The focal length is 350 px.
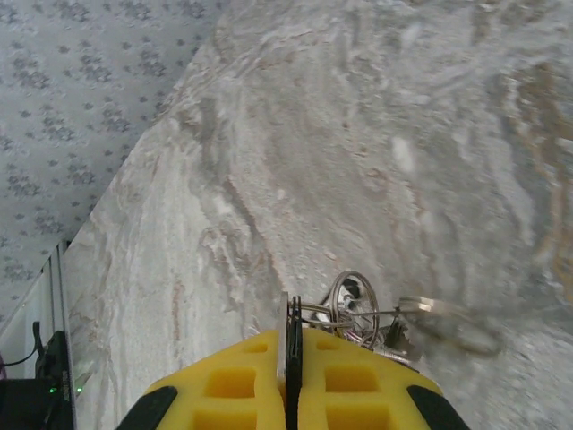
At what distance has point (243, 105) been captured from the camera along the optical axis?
41.2cm

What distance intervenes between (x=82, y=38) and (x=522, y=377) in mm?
647

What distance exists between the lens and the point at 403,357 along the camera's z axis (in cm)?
20.5

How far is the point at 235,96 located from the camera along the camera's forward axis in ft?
1.42

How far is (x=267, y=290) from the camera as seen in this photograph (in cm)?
29.0

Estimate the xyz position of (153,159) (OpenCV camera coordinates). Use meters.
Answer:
(-0.199, -0.082, 0.518)

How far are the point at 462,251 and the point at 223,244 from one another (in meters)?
0.22

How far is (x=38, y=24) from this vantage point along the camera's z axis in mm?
486

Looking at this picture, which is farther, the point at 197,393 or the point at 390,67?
the point at 390,67

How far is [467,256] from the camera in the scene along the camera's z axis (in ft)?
0.66

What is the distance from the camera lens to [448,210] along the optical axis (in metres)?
0.22

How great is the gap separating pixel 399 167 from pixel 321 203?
0.07 meters

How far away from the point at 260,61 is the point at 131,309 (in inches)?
13.24

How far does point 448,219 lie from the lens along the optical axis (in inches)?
8.49

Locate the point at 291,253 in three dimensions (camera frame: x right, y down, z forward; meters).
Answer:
(0.003, 0.031, 0.287)

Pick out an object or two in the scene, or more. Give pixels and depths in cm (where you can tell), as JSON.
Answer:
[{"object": "keys", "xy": [394, 334], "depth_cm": 21.3}, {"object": "keyring", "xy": [348, 294]}]

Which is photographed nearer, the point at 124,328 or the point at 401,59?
the point at 401,59
